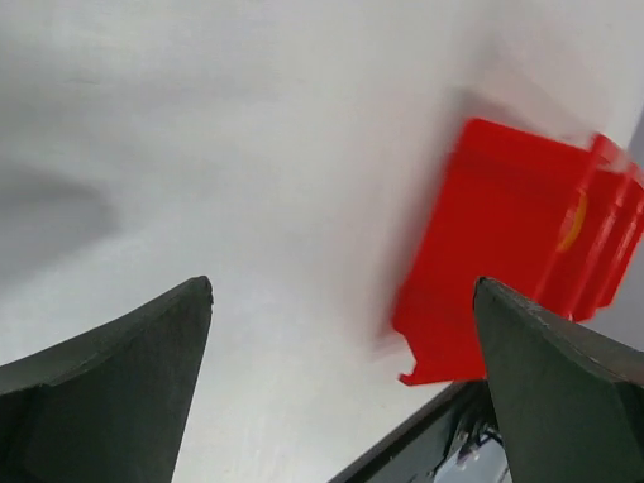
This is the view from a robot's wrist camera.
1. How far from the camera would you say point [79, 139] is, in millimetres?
139 mm
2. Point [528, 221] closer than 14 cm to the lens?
nope
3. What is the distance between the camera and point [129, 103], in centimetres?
14.5 cm
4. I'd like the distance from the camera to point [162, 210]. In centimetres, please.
16.8 cm
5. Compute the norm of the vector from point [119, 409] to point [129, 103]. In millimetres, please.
90 mm
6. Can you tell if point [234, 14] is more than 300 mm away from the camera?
nope
